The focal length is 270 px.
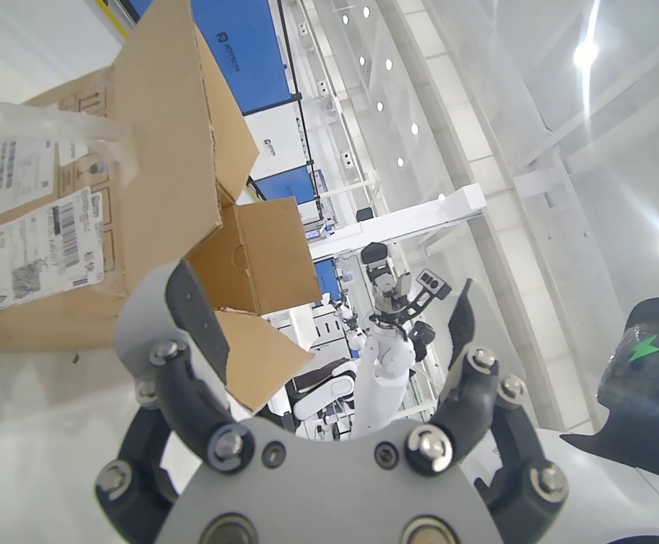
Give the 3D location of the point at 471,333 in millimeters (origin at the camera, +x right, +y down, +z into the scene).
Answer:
(48, 21, 91)

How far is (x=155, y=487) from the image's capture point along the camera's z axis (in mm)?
66

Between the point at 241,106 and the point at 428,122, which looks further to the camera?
the point at 428,122

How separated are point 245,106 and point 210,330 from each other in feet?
11.067

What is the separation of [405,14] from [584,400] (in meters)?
7.542

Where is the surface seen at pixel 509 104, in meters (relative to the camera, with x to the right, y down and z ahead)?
(2.768, -2.586, 3.883)

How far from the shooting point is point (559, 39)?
2880 mm

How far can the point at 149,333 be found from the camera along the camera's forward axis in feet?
0.253

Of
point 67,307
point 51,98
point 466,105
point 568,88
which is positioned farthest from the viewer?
point 466,105

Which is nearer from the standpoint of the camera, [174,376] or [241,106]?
[174,376]

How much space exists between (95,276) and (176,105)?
0.455 feet

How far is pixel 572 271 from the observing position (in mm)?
4048

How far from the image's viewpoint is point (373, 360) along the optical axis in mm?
559

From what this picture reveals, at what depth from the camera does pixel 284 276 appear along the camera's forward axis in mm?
496

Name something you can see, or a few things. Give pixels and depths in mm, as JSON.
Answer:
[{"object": "side wall carrying shipping labels", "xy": [37, 249], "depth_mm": 204}]

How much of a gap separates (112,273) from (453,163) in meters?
5.795

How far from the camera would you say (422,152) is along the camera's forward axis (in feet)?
17.760

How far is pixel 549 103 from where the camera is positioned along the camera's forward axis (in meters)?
3.365
